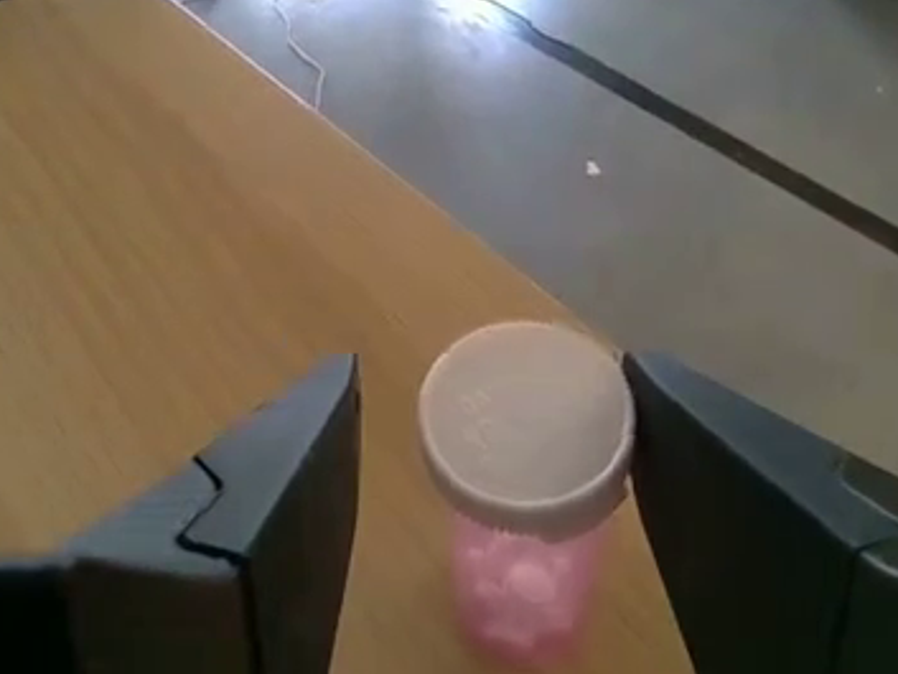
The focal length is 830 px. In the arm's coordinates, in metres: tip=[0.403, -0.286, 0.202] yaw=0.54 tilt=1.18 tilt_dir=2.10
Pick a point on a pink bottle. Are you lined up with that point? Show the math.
Pink bottle: at (525, 484)
Spot straight below the gripper: (506, 381)
Error right in the picture ~ 0.000 m
Error up in the picture ~ -0.020 m
Picture right, in the arm's axes = (cos(yaw), sin(yaw)) = (cos(0.54), sin(0.54)) = (0.858, 0.514)
Picture up, in the arm's axes = (-sin(yaw), cos(yaw)) = (-0.514, 0.858)
Move = error right * picture right + error up * picture up = 0.000 * (0.858, 0.514) + (-0.020) * (-0.514, 0.858) = (0.010, -0.017) m
Target = tip + move = (0.403, -0.286) + (0.010, -0.017) = (0.413, -0.303) m
Distance to move = sqrt(0.010**2 + (-0.017)**2) = 0.01972 m
Lined up (within 0.02 m)? 0.01972 < 0.02, so yes
